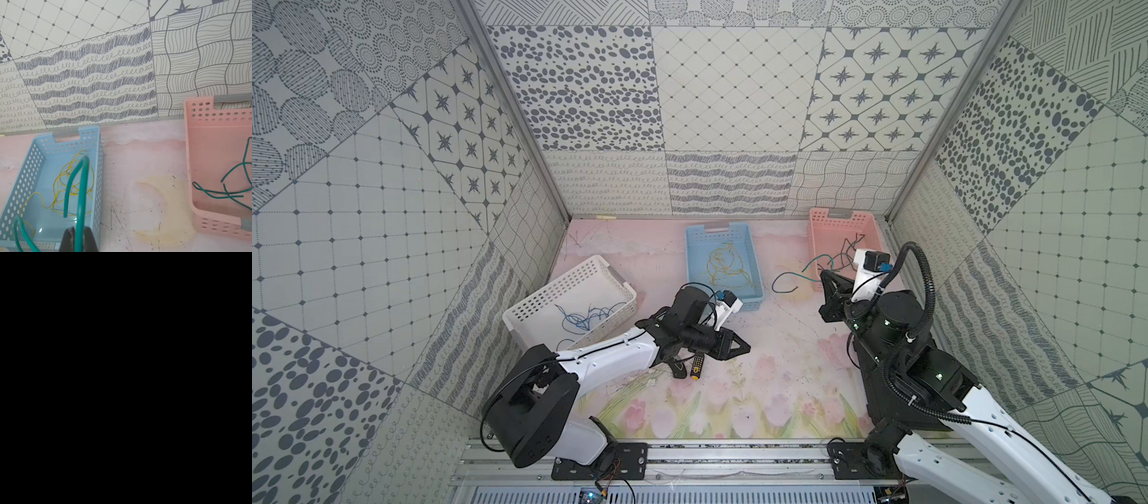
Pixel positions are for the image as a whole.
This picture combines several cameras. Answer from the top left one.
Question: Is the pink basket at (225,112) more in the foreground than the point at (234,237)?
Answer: no

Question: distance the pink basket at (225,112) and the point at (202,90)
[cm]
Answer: 9.1 cm

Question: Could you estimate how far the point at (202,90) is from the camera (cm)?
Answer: 62.1 cm

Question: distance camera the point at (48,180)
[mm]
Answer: 526 mm

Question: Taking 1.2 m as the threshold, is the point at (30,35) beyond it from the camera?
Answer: no

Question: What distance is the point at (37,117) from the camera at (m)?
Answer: 0.701 m

